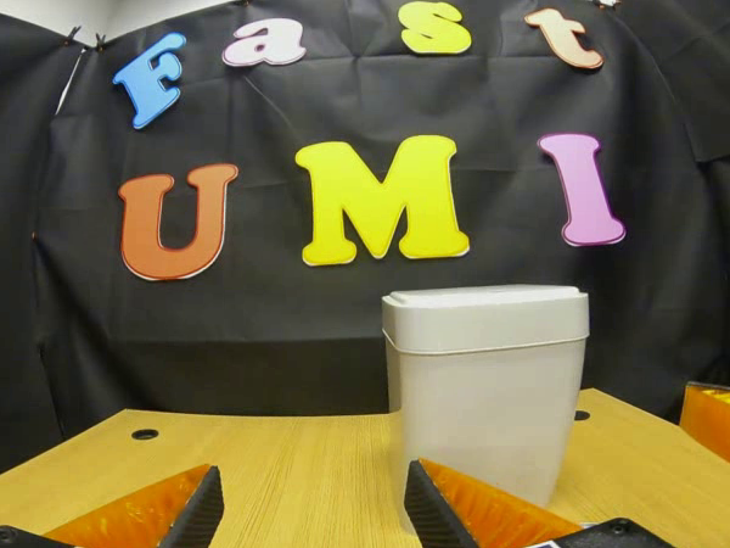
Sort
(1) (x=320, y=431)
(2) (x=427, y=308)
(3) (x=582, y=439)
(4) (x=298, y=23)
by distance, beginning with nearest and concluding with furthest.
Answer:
(2) (x=427, y=308) → (3) (x=582, y=439) → (1) (x=320, y=431) → (4) (x=298, y=23)

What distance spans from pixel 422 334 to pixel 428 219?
484 mm

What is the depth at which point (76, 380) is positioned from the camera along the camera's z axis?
669 millimetres

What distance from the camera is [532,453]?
0.30m

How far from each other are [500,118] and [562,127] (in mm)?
159

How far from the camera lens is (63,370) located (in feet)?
2.15

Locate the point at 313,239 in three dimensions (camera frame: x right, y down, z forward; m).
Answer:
(-0.097, -0.076, 0.736)

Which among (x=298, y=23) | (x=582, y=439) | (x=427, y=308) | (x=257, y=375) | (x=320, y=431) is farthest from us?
(x=298, y=23)

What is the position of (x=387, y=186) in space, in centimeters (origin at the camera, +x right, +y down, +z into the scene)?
(4.7, -19.5, 75.0)

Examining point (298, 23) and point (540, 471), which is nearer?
point (540, 471)

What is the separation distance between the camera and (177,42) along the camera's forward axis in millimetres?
772

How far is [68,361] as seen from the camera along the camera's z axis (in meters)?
0.66

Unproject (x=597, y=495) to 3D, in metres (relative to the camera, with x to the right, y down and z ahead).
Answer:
(0.292, 0.281, 0.330)

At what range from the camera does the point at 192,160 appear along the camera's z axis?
29.50 inches

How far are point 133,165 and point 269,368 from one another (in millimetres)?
597

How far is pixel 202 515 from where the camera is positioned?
97 mm

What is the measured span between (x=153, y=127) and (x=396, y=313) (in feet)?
2.58

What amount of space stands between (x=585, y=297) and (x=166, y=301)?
2.345 feet

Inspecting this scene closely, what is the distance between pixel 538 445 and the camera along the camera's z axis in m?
0.30

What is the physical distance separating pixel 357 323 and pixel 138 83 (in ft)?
2.81

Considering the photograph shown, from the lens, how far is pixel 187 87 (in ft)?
2.51

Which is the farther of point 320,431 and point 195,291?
point 195,291
